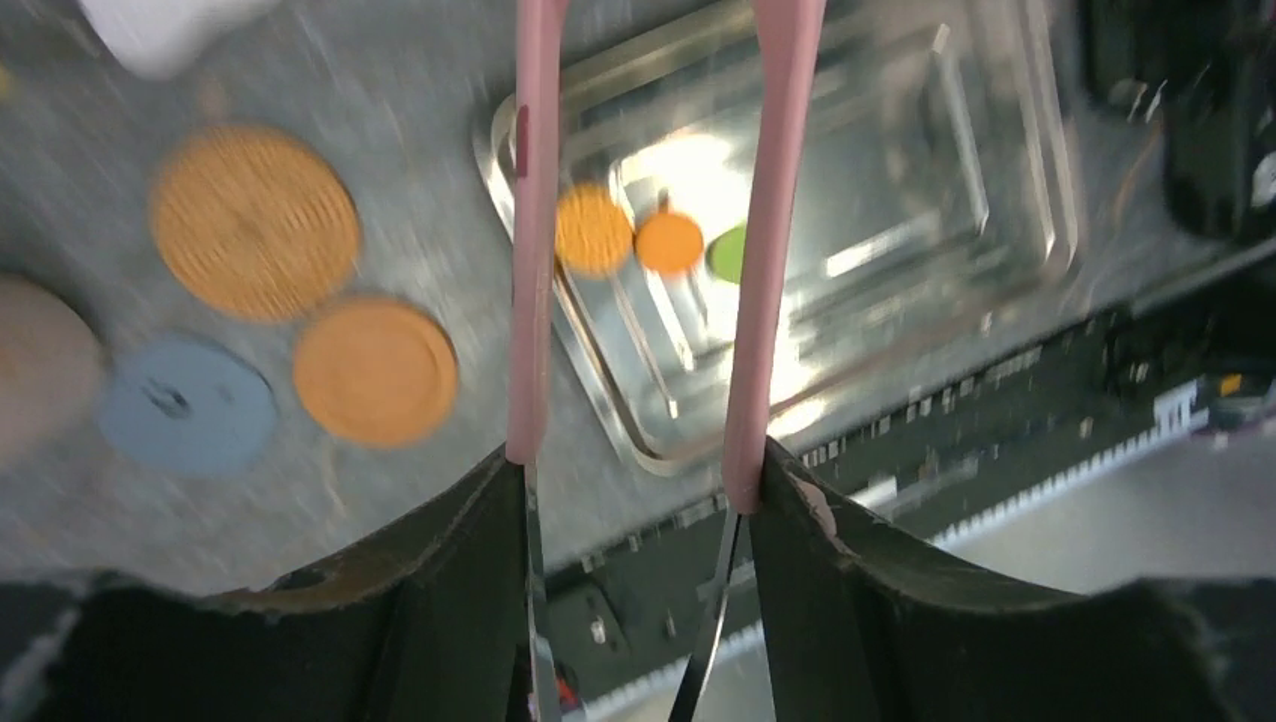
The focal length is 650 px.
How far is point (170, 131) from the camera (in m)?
0.326
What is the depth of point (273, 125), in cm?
33.4
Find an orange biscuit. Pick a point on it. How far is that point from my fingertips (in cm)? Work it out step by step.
Where the fingertips would meet: pixel (639, 444), depth: about 14.9 cm
Orange biscuit: pixel (596, 232), depth: about 37.1 cm
Ahead = object depth - fingertip depth = 37.1 - 14.9 = 22.2 cm
Right of the fingertips: about -2.7 cm
Down from the fingertips: about -9.3 cm
Straight-line distance = sqrt(ahead^2 + right^2 + down^2) = sqrt(22.2^2 + (-2.7)^2 + (-9.3)^2) = 24.2 cm
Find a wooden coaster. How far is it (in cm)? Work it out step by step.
Position in the image: (255, 218)
Opposite edges: (188, 289), (319, 158)
Size in the image = sqrt((319 - 188)^2 + (289 - 158)^2) = 185 px
True size: about 10.0 cm
Distance from the camera = focal length * true size / size in the image = 650 * 10.0 / 185 = 35.1 cm
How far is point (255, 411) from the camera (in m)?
0.373
